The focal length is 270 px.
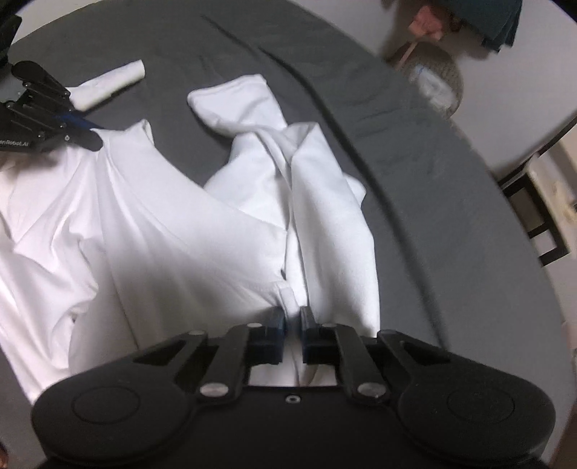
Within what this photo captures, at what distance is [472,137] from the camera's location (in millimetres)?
1177

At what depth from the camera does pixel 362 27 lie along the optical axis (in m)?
0.971

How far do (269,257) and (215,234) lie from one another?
34mm

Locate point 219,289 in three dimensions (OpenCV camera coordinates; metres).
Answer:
(-0.042, 0.022, 0.148)

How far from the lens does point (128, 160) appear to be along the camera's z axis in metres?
0.152

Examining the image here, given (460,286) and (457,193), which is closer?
(460,286)

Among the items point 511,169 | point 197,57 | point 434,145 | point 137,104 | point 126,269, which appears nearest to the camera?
point 126,269

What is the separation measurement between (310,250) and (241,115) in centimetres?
17.0

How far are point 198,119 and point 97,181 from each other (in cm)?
12.7

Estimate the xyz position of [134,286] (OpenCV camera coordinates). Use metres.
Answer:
(-0.096, 0.021, 0.141)

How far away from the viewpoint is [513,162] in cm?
103.9

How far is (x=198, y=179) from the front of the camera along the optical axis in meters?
0.214

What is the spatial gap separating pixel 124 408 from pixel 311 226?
0.447 ft

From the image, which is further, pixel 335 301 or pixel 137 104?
pixel 137 104

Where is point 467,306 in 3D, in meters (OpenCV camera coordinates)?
(0.195, 0.063, 0.256)

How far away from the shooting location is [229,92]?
0.816 feet

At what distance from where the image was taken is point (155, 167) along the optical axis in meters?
0.159

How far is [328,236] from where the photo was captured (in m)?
0.152

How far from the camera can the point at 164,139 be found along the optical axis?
0.218 m

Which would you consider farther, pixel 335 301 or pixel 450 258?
pixel 450 258

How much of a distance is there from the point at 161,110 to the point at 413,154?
0.310 meters

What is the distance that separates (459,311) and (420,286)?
64mm

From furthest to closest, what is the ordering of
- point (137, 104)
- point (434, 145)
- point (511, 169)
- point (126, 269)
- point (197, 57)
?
point (511, 169)
point (434, 145)
point (197, 57)
point (137, 104)
point (126, 269)
